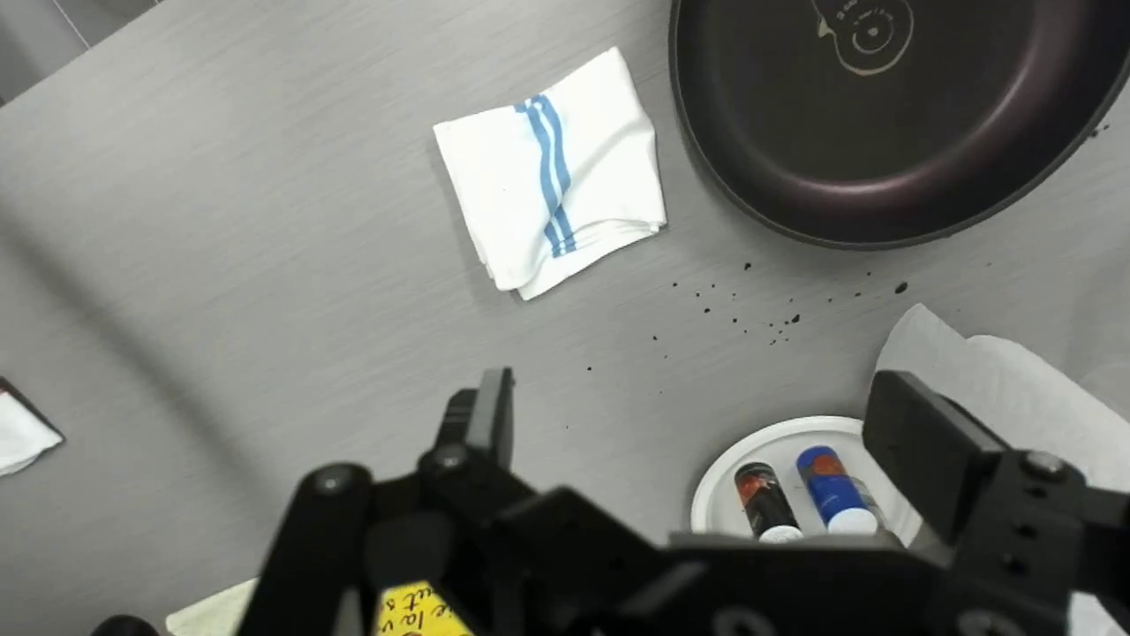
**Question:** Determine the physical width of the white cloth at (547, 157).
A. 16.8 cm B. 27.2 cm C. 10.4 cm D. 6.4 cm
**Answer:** A. 16.8 cm

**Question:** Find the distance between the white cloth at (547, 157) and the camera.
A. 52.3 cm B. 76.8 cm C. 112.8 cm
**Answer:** A. 52.3 cm

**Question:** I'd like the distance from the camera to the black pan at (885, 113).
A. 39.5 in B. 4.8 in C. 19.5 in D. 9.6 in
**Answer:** C. 19.5 in

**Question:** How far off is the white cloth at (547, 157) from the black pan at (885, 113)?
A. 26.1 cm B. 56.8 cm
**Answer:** A. 26.1 cm

